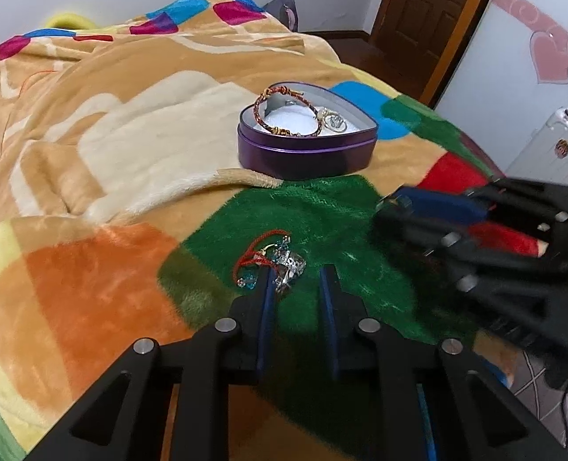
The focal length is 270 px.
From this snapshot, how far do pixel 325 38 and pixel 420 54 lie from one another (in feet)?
2.32

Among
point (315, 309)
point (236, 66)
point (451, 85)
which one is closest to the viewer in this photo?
point (315, 309)

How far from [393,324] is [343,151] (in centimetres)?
11.4

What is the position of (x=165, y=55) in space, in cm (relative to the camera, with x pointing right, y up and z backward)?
(-13.9, 19.5, -24.1)

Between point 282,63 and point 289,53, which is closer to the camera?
point 282,63

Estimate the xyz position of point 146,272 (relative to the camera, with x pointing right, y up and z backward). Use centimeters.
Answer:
(-7.5, -2.4, -13.4)

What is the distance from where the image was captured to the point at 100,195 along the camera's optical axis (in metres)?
0.17

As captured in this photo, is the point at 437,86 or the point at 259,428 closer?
the point at 259,428

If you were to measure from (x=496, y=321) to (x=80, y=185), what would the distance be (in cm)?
26.2

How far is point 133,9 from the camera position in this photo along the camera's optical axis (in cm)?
80.5

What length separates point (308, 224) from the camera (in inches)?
6.59

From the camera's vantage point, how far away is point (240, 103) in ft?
0.78

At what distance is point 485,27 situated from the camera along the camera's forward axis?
0.60 metres

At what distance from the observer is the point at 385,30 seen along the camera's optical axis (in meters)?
1.53

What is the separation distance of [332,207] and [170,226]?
10.4 centimetres

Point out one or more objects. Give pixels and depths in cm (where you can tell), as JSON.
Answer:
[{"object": "patchwork fleece bed blanket", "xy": [90, 274], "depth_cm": 12.1}, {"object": "red-and-gold braided bracelet", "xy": [285, 111]}]

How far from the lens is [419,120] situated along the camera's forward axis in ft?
0.85

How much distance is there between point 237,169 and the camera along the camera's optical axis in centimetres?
17.6
